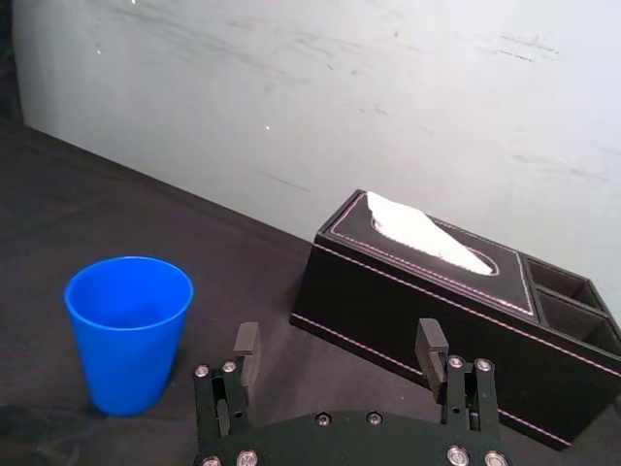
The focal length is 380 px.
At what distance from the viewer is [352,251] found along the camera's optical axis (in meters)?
0.287

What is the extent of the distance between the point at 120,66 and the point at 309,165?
444 mm

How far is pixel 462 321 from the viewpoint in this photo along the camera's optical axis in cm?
27.7

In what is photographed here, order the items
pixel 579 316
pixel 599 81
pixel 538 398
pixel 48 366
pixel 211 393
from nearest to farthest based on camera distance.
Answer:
pixel 211 393
pixel 48 366
pixel 538 398
pixel 579 316
pixel 599 81

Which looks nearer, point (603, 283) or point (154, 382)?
point (154, 382)

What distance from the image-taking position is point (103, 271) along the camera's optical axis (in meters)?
0.223

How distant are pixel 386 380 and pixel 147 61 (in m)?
0.745

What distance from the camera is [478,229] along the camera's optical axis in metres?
0.647

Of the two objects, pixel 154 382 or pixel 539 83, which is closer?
pixel 154 382

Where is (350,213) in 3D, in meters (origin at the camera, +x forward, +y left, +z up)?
(0.339, -0.032, 0.023)

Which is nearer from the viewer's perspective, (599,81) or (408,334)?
(408,334)

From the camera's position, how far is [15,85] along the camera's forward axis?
2.443 feet

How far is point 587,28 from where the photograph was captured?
495 mm

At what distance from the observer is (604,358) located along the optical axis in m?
0.251

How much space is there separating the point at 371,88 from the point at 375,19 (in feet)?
0.324

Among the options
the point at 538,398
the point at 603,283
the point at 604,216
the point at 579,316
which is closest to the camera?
the point at 538,398

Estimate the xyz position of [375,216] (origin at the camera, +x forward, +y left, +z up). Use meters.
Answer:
(0.327, -0.052, 0.020)

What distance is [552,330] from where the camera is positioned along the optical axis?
25.8 cm

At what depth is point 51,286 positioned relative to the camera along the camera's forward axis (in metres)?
0.303

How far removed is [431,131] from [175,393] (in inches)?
20.90

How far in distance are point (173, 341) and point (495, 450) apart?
168 millimetres

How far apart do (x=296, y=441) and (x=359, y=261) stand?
0.599 feet

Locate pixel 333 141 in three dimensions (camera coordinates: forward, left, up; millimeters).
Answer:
(674, -33, 173)
